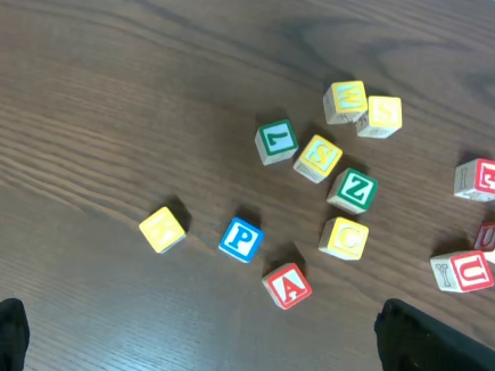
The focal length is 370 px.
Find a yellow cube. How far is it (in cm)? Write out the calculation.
Position in the image: (162, 229)
Edge pixels: (151, 215), (173, 245)
Span in pixels = √((173 − 151)² + (245 − 215)²) = 37 px
Real span ≈ 3.3 cm
Depth = focal length × real span ÷ span in pixels = 370 × 3.3 ÷ 37 = 33.0 cm
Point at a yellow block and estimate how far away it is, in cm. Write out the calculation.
Position in the image: (348, 91)
Edge pixels: (334, 98), (365, 95)
Span in pixels = √((365 − 334)² + (98 − 95)²) = 31 px
Real span ≈ 2.9 cm
Depth = focal length × real span ÷ span in pixels = 370 × 2.9 ÷ 31 = 34.6 cm
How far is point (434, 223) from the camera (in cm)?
35.1
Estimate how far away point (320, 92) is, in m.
0.381
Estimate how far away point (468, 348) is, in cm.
6.7
